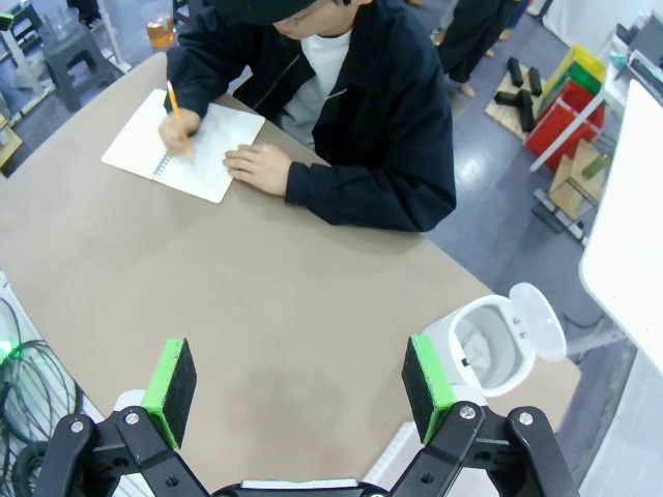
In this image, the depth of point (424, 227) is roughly sixty-two centimetres.
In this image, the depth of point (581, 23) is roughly two hundred forty centimetres.
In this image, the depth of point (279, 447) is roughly fifty-two centimetres.
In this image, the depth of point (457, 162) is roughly one hundred eighty-six centimetres.
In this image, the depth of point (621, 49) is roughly one hundred thirty-five centimetres.
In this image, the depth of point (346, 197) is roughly sixty-one centimetres.
